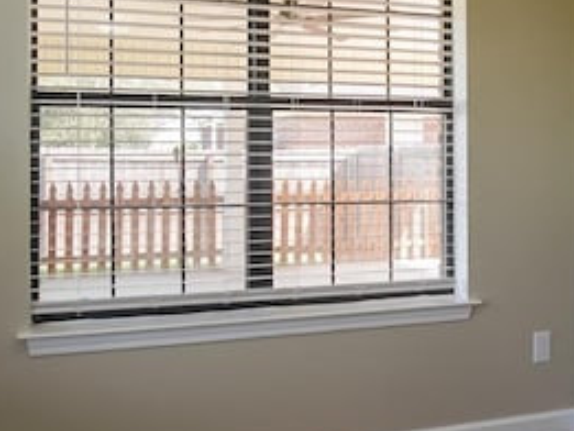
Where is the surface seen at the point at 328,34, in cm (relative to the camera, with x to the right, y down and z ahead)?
(16, -69, 298)

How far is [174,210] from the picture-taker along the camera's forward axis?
9.36 ft

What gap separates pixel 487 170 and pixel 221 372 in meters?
1.30

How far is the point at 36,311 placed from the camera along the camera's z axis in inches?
108

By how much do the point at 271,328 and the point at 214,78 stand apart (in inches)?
36.5

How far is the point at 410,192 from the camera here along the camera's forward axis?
3.15m

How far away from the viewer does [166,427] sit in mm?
2868

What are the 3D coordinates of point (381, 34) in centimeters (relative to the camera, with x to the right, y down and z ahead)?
(37, -71, 305)

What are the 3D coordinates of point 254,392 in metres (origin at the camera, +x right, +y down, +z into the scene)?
(-0.11, 0.63, 2.96)

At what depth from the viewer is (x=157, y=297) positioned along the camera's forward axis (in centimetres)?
287

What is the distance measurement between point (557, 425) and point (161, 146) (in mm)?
1997

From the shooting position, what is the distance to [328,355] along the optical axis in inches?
119

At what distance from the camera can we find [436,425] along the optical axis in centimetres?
319

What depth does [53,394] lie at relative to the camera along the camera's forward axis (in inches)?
108

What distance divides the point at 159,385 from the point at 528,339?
151 cm

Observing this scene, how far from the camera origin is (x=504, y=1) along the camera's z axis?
3.13m

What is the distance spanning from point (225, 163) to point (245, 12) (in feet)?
1.83

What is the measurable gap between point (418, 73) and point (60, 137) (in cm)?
138
